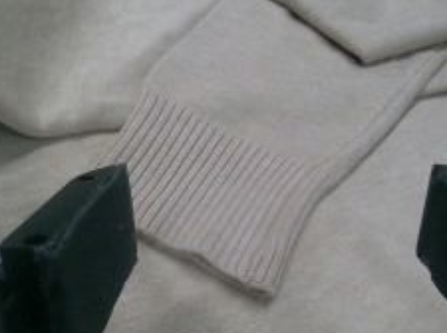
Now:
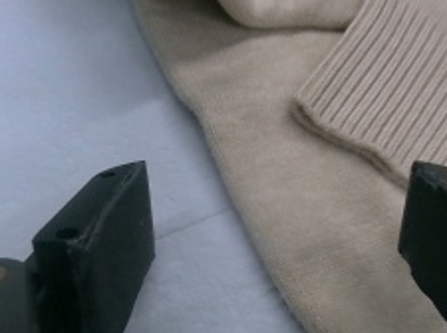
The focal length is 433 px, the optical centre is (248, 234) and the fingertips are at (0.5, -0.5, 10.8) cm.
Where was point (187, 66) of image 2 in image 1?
out of view
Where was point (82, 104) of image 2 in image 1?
out of view
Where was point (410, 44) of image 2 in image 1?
[176, 137]
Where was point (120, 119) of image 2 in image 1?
out of view
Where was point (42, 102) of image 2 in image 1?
out of view
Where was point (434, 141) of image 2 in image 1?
[194, 214]
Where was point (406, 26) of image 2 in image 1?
[173, 123]
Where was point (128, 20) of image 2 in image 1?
out of view
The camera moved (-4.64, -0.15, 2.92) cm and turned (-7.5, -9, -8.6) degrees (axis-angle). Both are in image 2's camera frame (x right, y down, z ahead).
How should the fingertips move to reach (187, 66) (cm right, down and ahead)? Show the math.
Same point in image 1: out of view, so can't triangulate
Depth by eye ≈ 13.0 cm
Right of the camera = (x - centre x) * depth / focal length = (187 - 248) * 13.0 / 433 = -1.8 cm
Down from the camera = (y - centre y) * depth / focal length = (66 - 234) * 13.0 / 433 = -5.0 cm
From the fingertips = (right, down, depth) - fingertips = (-1.8, -5.0, 13.0) - (0.5, -0.5, 10.8) = (-2.3, -4.5, 2.2) cm
Between the fingers? no
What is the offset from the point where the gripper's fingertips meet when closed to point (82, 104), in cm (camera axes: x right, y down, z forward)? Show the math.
Same point in image 1: out of view, so can't triangulate
Depth by eye ≈ 12.5 cm
Right of the camera = (x - centre x) * depth / focal length = (82 - 248) * 12.5 / 433 = -4.8 cm
Down from the camera = (y - centre y) * depth / focal length = (104 - 234) * 12.5 / 433 = -3.8 cm
From the fingertips = (right, down, depth) - fingertips = (-4.8, -3.8, 12.5) - (0.5, -0.5, 10.8) = (-5.3, -3.3, 1.7) cm
Between the fingers? no
